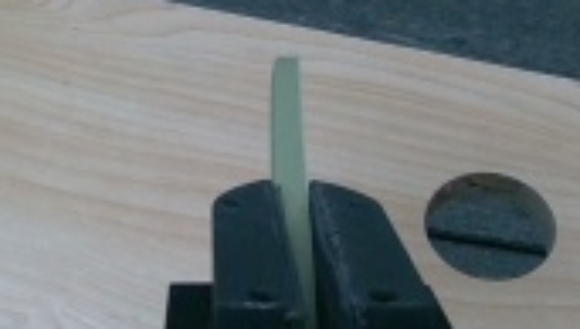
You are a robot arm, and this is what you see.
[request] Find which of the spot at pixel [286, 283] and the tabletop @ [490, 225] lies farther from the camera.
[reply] tabletop @ [490, 225]
